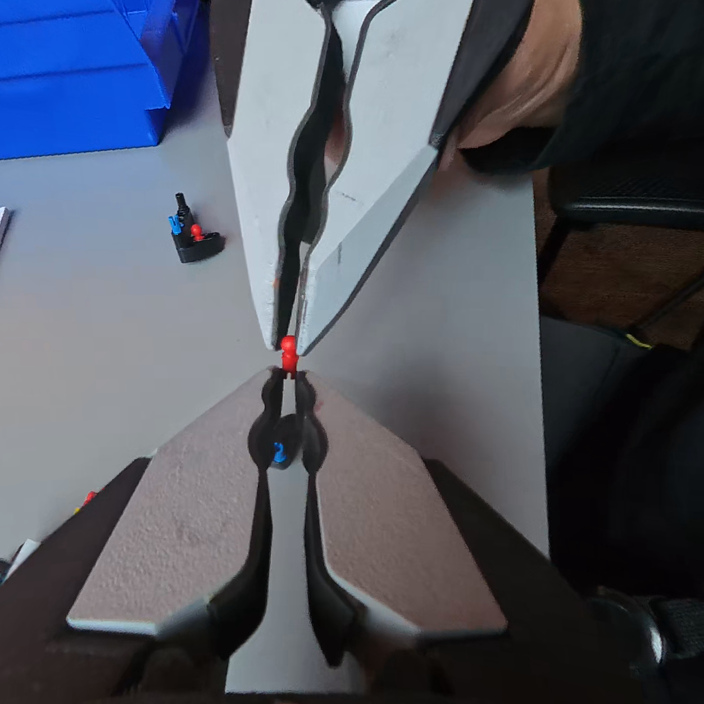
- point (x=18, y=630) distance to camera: 0.05 metres
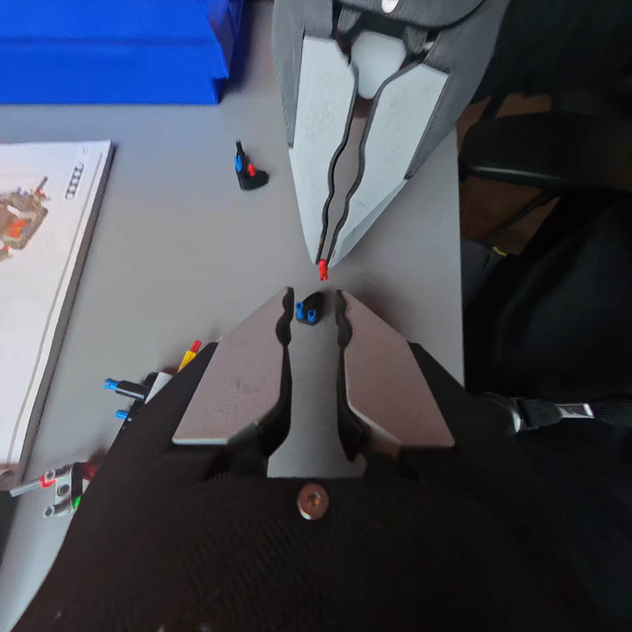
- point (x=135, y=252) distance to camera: 0.21 metres
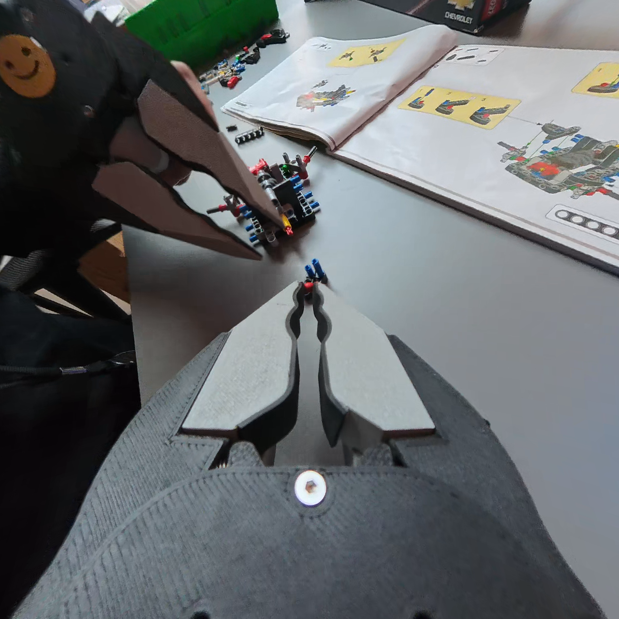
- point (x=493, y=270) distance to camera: 0.17 metres
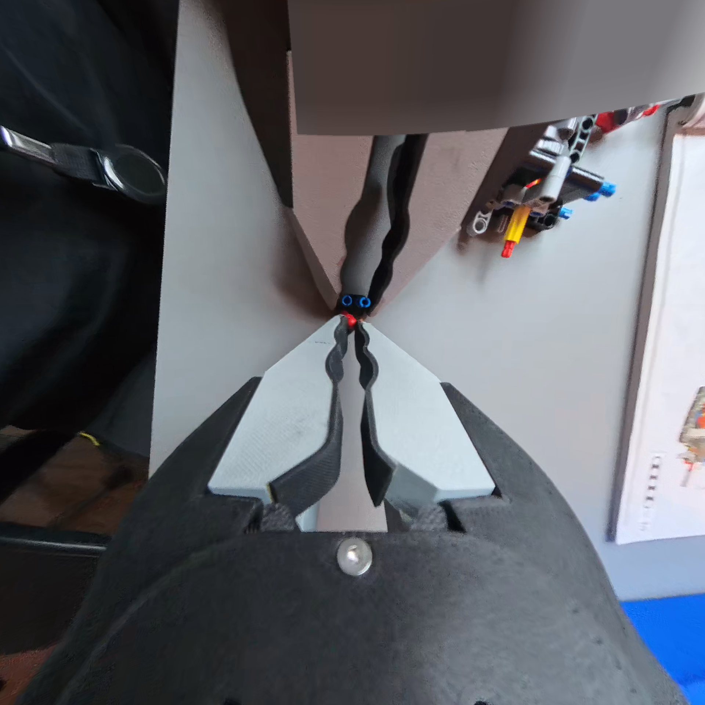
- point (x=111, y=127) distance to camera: 0.16 metres
